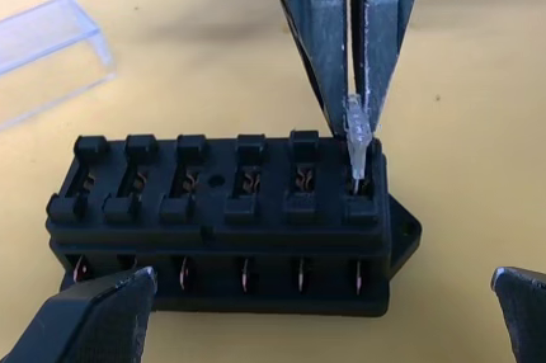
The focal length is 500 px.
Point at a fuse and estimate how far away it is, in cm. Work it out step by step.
Pixel: (358, 146)
Endpoints: (355, 95), (363, 178)
Size in the image = √((363 - 355)² + (178 - 95)²) = 83 px
Real size ≈ 2.0 cm
Depth = focal length · real size / size in the image = 500 · 2.0 / 83 = 12.0 cm
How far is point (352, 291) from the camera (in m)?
0.133
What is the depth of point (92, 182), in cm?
14.1
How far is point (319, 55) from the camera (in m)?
0.116
